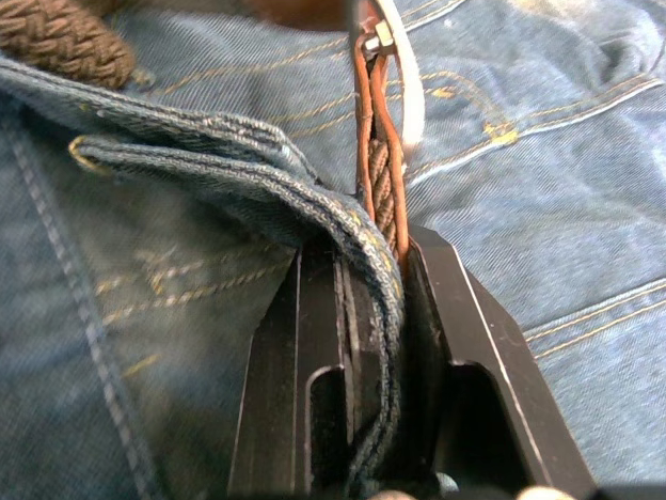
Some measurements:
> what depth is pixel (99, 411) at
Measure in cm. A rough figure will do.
About 9cm.
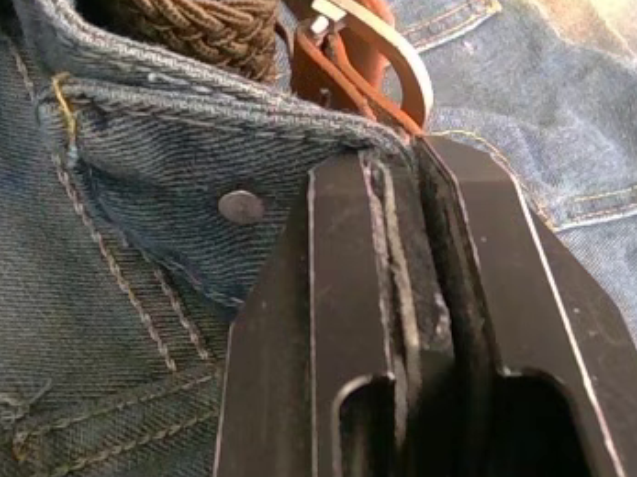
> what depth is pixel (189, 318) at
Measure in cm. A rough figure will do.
About 11cm.
